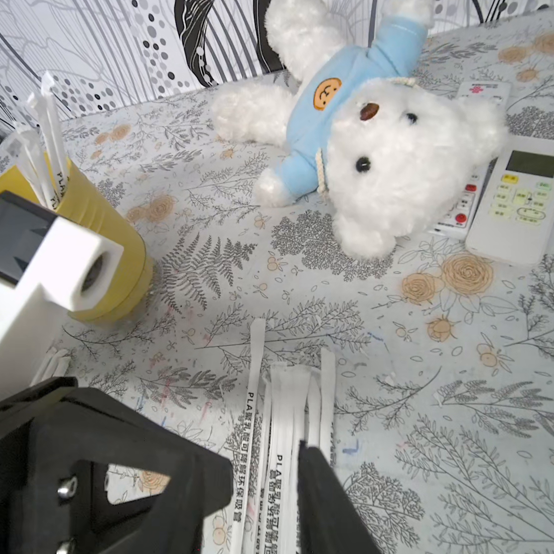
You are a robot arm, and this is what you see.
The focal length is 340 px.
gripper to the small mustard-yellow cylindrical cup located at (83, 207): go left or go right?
left
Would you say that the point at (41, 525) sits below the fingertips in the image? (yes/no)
yes
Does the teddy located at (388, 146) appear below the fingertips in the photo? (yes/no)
no
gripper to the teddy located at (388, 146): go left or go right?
right
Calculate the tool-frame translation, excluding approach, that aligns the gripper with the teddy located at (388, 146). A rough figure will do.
10 cm right and 5 cm up
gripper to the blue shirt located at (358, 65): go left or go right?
right
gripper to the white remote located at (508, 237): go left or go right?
right
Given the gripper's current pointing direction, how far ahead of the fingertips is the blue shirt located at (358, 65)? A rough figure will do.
29 cm
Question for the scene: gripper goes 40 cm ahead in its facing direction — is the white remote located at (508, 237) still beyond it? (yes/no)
no
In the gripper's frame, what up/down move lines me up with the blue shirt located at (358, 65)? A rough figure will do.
11 cm up
